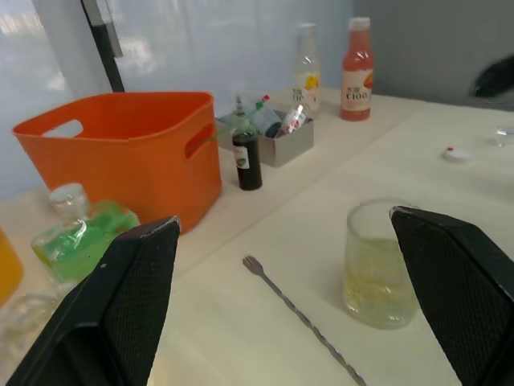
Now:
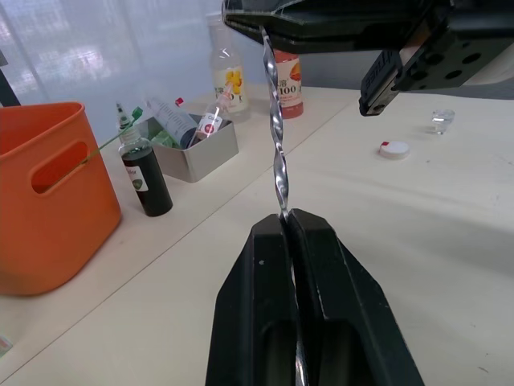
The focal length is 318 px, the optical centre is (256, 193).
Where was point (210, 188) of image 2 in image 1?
[292, 173]
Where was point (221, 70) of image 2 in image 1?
[301, 74]
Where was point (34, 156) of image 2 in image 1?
[184, 130]
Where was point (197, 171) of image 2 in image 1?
[280, 158]
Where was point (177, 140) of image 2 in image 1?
[262, 131]
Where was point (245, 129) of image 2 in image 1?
[318, 127]
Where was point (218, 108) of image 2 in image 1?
[302, 106]
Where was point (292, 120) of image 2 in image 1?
[360, 122]
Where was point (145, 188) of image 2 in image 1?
[247, 166]
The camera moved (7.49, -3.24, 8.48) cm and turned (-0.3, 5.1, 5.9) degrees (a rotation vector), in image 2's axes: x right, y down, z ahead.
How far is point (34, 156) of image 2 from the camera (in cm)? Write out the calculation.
Same point in image 1: (184, 130)
Lens distortion: small
Corrected for the turn = (184, 130) rotated by (0.3, -5.1, -5.9) degrees = (147, 136)
Disparity in x = 147 − 34 = 113 px
Pixels from centre = 147 − 256 = -109 px
Depth = (focal length × move right − pixels from centre × move ahead) / disparity = (318 × 7.49 − (-109) × 8.48) / 113 = (2381.82 − (-924.32)) / 113 = 3306.14 / 113 = 29.3 cm
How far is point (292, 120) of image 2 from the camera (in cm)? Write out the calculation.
Same point in image 1: (360, 122)
Lens distortion: small
Corrected for the turn = (360, 122) rotated by (0.3, -5.1, -5.9) degrees = (322, 113)
Disparity in x = 322 − 292 = 30 px
Pixels from centre = 322 − 256 = 66 px
Depth = (focal length × move right − pixels from centre × move ahead) / disparity = (318 × 7.49 − 66 × 8.48) / 30 = (2381.82 − 559.68) / 30 = 1822.14 / 30 = 60.7 cm
